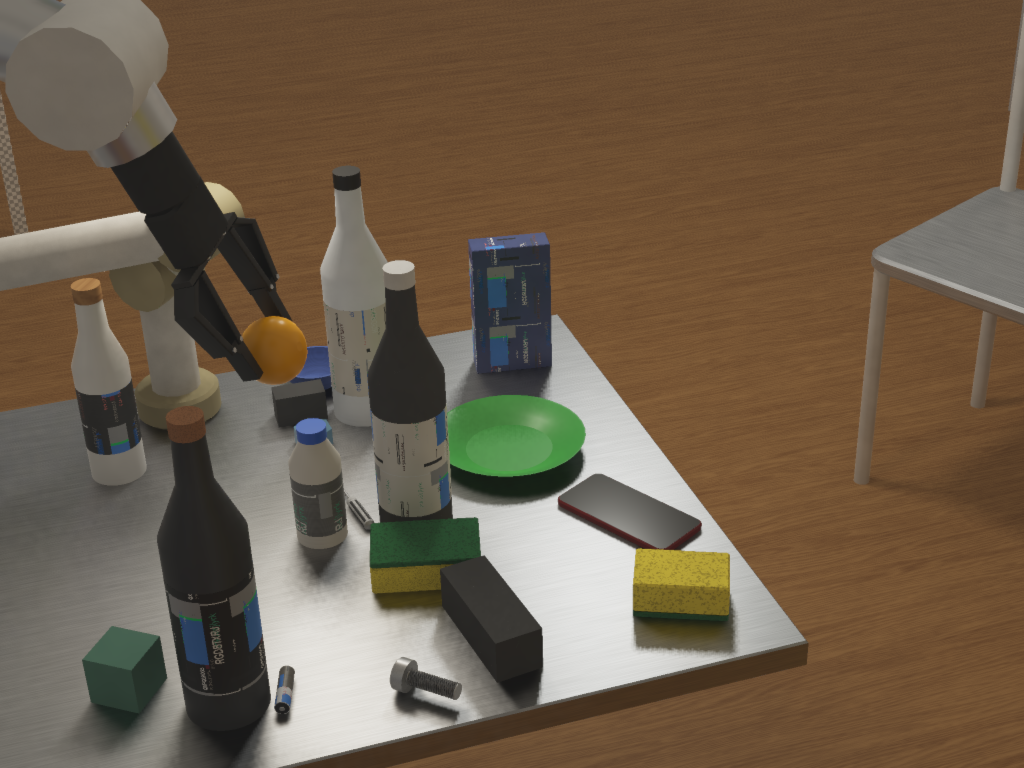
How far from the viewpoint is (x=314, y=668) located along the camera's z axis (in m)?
1.46

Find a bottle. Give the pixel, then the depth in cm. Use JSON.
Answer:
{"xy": [317, 487], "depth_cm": 158.0}

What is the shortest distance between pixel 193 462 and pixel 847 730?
4.499 ft

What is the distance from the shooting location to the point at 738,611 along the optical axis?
151.0cm

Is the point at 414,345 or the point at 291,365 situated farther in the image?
the point at 414,345

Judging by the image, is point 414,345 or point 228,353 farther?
point 414,345

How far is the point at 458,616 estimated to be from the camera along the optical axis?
1.49 metres

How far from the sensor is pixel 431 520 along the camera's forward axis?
1.59m

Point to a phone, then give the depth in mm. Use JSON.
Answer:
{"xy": [629, 513], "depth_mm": 1642}

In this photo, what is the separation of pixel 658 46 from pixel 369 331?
354.8cm

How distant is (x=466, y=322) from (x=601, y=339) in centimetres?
30.8

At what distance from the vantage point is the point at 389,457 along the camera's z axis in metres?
1.56

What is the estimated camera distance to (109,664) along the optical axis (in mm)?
1391

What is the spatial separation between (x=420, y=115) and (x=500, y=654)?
3.37 metres

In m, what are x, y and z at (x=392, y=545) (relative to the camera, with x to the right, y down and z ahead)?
(-0.118, 0.159, 1.556)

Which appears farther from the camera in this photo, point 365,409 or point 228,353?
point 365,409

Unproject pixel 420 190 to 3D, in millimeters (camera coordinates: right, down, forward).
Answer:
(-239, -506, 4129)

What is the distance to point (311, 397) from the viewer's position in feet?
5.97

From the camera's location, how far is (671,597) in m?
1.49
